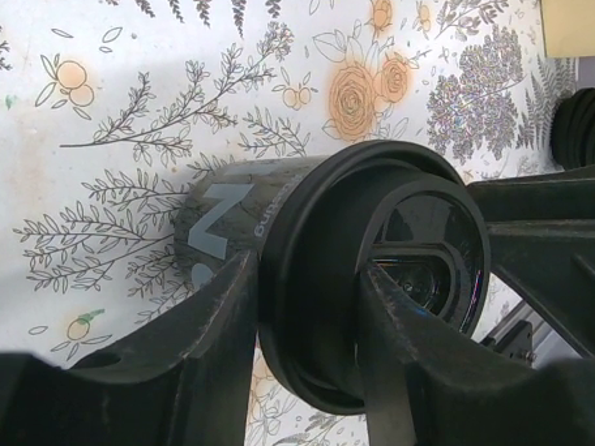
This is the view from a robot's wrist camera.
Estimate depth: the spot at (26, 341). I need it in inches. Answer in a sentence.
Seen from the camera, the spot at (26, 341) lies at a depth of 7.3 in.
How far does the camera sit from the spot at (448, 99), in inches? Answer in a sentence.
In this image, the depth of the spot at (448, 99) is roughly 14.0 in.
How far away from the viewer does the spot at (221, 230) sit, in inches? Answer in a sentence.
In camera coordinates, the spot at (221, 230) has a depth of 7.3 in.
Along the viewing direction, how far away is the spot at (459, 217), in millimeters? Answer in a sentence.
The spot at (459, 217) has a depth from the camera of 164 mm.
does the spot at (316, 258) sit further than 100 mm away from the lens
yes
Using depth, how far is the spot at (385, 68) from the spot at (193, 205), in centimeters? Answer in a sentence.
A straight line from the spot at (385, 68) to the spot at (193, 205) would be 15.6 cm long.
